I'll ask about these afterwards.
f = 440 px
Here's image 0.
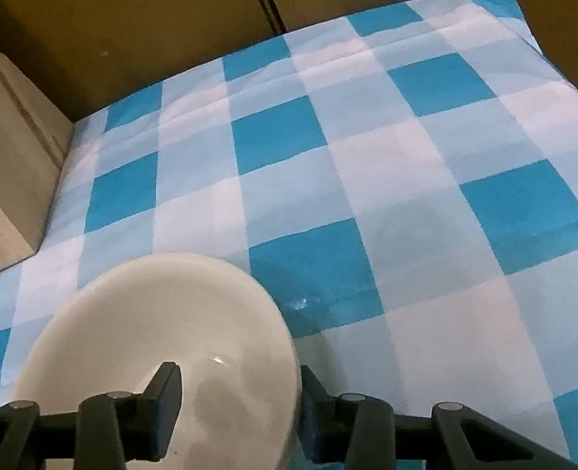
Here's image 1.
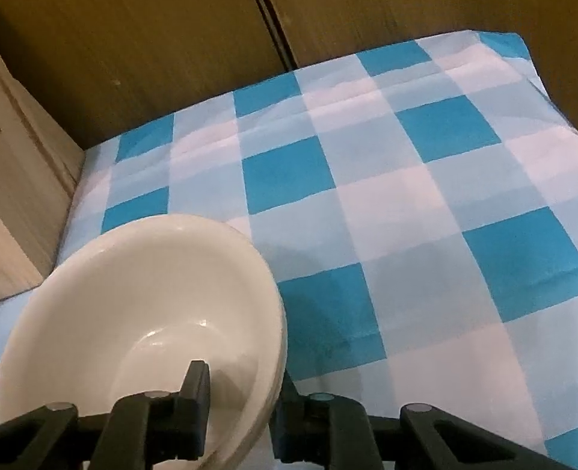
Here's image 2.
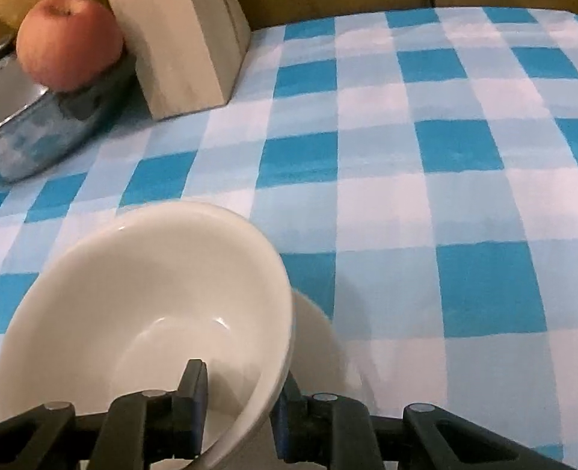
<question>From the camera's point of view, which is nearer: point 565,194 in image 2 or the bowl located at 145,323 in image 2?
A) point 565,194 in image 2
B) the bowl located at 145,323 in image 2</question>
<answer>B)</answer>
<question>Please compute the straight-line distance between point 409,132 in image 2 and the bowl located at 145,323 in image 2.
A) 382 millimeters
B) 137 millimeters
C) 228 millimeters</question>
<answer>C)</answer>
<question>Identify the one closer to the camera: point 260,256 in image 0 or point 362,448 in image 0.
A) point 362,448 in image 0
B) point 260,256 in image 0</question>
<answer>A)</answer>
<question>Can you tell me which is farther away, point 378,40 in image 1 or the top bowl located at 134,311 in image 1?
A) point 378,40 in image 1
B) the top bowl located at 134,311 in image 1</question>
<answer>A)</answer>
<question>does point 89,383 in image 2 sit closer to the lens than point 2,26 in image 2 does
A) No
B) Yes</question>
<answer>B)</answer>
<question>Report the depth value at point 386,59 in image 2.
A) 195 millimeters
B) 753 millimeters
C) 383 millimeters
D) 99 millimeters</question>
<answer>C)</answer>
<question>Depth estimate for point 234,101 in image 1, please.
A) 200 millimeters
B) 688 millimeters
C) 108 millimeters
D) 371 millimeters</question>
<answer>D)</answer>
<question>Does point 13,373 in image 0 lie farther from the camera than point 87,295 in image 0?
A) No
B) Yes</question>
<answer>B)</answer>
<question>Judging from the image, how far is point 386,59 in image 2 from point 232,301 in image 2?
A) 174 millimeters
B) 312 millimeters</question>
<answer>B)</answer>
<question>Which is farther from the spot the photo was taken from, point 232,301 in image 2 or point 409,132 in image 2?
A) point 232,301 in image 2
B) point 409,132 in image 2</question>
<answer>B)</answer>
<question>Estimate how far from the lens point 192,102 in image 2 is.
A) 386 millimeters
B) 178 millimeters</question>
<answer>A)</answer>
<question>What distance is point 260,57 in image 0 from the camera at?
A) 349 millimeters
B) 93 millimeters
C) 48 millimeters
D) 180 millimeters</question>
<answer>A)</answer>
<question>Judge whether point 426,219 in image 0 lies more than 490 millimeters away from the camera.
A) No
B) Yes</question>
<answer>A)</answer>
